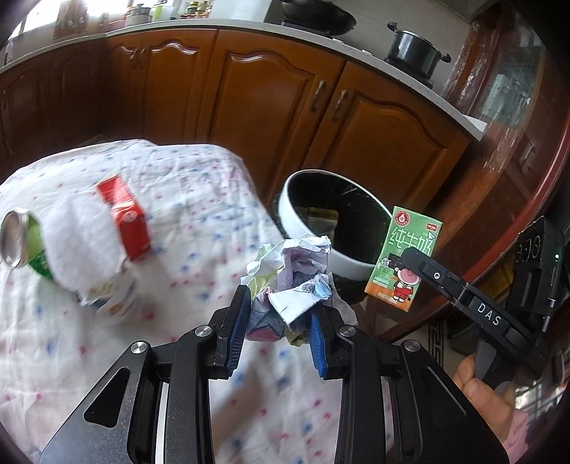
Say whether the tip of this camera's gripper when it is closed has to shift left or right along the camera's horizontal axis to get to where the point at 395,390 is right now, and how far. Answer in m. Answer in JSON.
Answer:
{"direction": "right", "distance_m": 0.042}

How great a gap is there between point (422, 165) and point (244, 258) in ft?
2.126

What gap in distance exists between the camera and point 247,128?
71.9 centimetres

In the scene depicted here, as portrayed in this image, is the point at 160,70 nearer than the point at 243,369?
No

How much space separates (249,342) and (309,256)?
9.2 cm

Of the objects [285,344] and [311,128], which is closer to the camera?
[285,344]

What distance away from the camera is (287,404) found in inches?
5.48

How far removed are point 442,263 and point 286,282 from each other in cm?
69.1

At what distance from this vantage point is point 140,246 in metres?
0.184

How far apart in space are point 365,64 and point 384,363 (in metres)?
0.685

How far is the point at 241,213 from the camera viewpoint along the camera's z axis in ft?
0.886

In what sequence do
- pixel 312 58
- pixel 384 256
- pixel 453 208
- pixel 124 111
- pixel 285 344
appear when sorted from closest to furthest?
pixel 285 344
pixel 384 256
pixel 312 58
pixel 453 208
pixel 124 111

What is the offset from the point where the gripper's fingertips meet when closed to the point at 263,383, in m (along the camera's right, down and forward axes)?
(-0.008, 0.083, 0.015)

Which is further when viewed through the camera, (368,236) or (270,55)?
(270,55)

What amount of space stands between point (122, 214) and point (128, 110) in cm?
114.2

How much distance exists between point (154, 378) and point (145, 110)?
1.163 m

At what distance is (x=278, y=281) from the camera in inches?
4.46

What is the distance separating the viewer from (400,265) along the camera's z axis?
189 mm

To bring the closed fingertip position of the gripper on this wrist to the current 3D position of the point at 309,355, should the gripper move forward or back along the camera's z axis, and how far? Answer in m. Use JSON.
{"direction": "forward", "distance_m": 0.041}

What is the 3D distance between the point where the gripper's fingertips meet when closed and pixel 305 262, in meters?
0.027

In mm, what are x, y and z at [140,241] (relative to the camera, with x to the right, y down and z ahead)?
(-127, 6, 182)

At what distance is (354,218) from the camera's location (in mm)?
400

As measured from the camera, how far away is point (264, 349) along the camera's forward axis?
165mm

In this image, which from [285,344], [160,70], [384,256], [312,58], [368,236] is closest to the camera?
[285,344]

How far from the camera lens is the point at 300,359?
167 millimetres

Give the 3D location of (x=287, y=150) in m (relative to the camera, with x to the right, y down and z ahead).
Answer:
(0.046, -0.290, 0.716)

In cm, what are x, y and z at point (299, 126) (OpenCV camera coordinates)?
(8.0, -34.9, 65.1)
